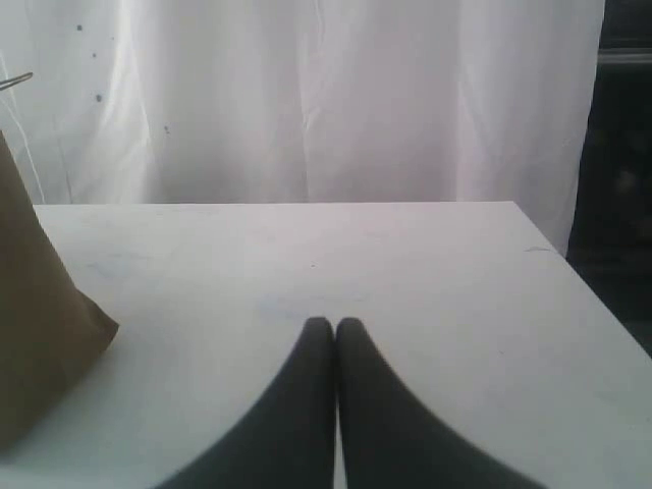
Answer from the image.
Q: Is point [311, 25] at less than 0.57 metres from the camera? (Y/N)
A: N
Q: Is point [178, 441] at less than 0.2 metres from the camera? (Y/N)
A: N
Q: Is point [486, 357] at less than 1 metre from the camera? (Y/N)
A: Y
